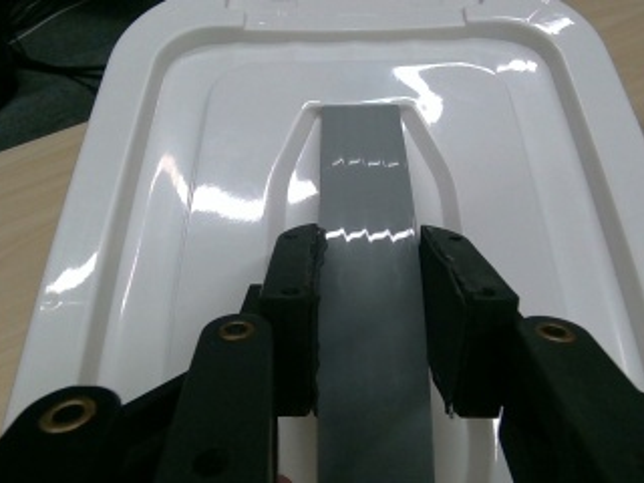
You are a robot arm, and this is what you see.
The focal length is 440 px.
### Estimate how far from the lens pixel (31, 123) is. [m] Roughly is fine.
1.32m.

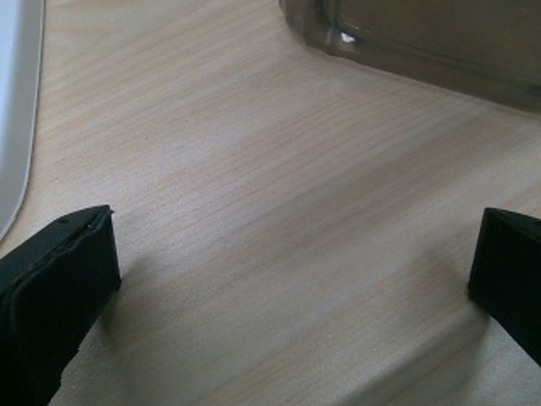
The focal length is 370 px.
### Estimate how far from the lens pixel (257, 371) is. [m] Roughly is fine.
0.09m.

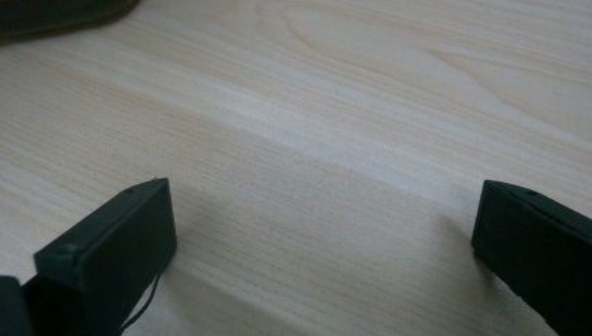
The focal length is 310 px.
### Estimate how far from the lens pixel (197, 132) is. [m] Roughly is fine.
0.12m.

